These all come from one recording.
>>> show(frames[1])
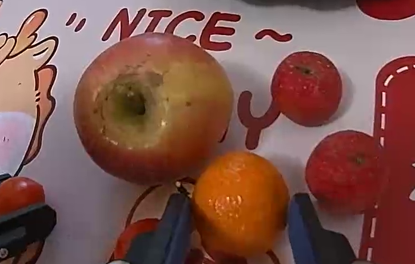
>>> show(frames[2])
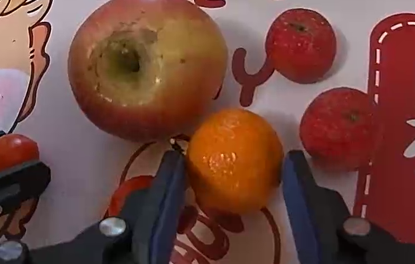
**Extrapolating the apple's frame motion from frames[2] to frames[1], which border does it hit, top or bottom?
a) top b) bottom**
b) bottom

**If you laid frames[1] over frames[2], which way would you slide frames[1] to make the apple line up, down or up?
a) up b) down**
a) up

